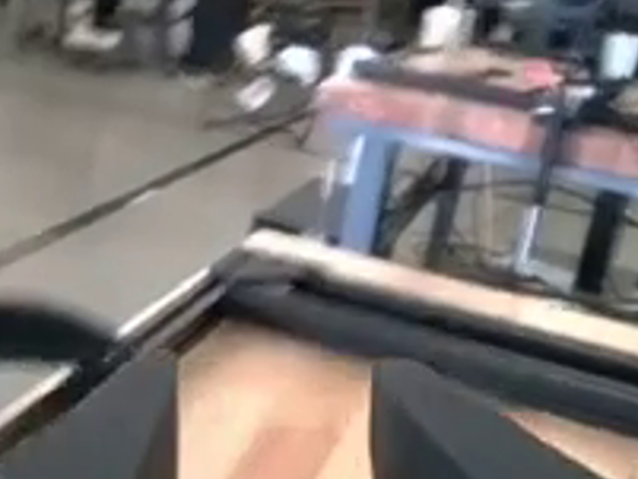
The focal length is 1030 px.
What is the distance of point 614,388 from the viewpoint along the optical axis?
0.569 m

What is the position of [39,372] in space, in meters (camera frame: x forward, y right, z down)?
(0.458, -0.128, 0.061)

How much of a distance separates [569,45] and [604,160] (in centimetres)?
23.9

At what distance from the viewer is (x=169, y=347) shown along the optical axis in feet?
1.734

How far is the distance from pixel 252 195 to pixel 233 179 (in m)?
0.226

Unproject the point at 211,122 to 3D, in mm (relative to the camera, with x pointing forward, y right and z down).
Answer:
(4803, -517, -550)

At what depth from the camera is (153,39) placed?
16.713 ft

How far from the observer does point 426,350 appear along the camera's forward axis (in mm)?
580

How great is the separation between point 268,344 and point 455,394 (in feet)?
1.582

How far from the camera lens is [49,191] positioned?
348.1cm

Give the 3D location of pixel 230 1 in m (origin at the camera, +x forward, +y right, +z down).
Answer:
(4.984, -0.443, -1.158)

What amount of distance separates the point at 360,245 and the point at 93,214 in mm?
1920

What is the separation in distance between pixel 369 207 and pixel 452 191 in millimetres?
906

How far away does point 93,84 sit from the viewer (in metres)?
5.030

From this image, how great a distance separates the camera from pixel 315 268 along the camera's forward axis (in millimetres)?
666

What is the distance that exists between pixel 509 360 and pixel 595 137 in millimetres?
994

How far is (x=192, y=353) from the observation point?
546mm

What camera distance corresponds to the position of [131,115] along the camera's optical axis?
4.663 metres
